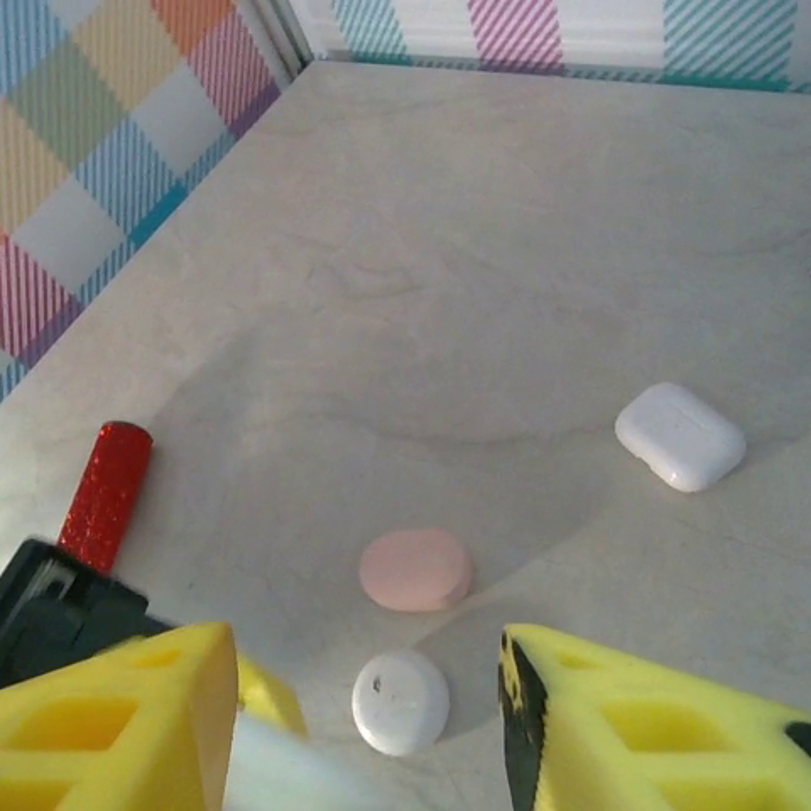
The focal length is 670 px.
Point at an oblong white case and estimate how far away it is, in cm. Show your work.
Location: (681, 436)
Edge pixels: (635, 397), (726, 475)
Apparent size = √((726 − 635)² + (475 − 397)²) = 120 px
Actual size ≈ 6.0 cm
Distance = focal length × actual size / apparent size = 670 × 6.0 / 120 = 33.5 cm
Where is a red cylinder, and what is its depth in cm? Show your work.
Location: (103, 494)
Edge pixels: (80, 483), (135, 505)
Apparent size = √((135 − 80)² + (505 − 483)²) = 59 px
Actual size ≈ 4.0 cm
Distance = focal length × actual size / apparent size = 670 × 4.0 / 59 = 45.4 cm
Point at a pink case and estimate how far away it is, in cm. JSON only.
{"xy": [416, 570], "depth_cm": 35.1}
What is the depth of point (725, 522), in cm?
32.8
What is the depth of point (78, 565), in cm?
19.2
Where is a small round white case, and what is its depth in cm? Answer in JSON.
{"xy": [399, 703], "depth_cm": 32.2}
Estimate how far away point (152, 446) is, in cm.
51.2
